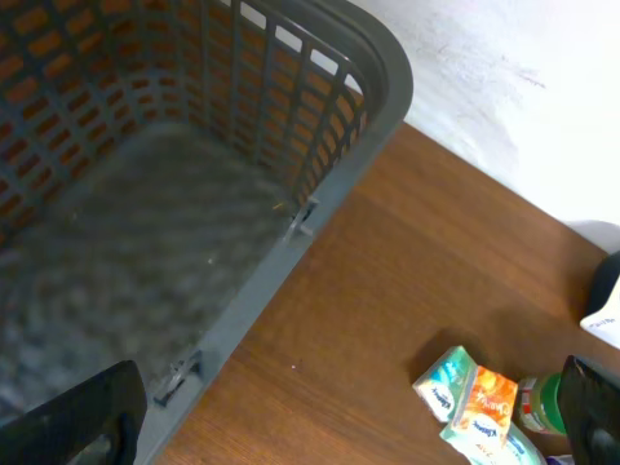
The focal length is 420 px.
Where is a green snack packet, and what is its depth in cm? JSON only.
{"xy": [441, 382], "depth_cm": 47.6}
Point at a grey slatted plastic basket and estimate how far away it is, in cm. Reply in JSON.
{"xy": [168, 128], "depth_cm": 50.4}
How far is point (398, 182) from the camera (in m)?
0.601
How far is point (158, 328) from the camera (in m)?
0.427
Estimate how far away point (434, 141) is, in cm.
64.6
